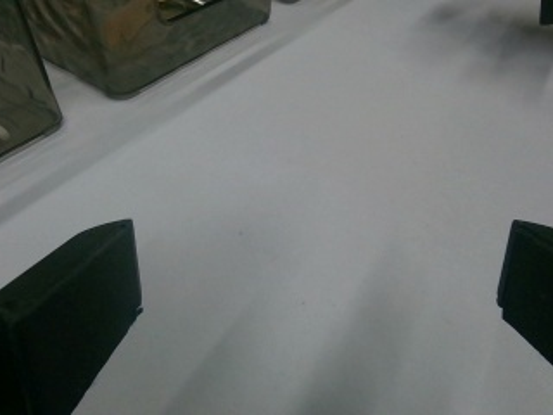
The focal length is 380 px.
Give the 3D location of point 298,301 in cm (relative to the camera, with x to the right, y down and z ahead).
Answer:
(0.8, 3.6, 14.5)

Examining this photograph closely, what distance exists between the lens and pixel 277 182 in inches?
7.24

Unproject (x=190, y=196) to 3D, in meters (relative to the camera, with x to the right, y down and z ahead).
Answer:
(-0.039, -0.005, 0.172)

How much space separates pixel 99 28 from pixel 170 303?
5.27 inches

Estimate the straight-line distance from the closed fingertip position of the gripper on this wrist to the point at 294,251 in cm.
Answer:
4.8

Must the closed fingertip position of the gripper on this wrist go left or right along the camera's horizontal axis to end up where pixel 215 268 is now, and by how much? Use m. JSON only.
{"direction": "left", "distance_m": 0.036}

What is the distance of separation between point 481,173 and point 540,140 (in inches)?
2.52

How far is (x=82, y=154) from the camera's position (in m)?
0.180

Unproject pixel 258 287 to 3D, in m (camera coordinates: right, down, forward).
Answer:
(-0.007, 0.031, 0.147)

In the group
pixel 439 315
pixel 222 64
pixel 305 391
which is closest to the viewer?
pixel 305 391

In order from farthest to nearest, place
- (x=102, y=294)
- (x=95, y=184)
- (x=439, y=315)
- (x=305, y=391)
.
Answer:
(x=95, y=184)
(x=439, y=315)
(x=305, y=391)
(x=102, y=294)

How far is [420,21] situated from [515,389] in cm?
30.3

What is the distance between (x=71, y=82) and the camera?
8.44 inches

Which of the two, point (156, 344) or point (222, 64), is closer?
point (156, 344)

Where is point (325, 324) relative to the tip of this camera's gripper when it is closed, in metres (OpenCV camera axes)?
(0.007, 0.036, 0.027)

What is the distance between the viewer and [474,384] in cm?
13.2

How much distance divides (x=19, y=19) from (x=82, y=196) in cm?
7.4

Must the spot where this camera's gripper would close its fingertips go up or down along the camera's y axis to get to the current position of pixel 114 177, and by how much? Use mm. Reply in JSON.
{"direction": "up", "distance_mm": 21}

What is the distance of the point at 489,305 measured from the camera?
15.4cm

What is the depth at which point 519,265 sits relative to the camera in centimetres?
7.7

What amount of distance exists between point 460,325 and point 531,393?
3.1cm

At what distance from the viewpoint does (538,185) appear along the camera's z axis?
0.205m

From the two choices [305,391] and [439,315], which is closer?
[305,391]

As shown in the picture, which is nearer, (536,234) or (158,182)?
(536,234)

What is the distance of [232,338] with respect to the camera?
13.3 cm

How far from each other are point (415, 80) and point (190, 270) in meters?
0.208

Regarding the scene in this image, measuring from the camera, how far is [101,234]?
0.250ft
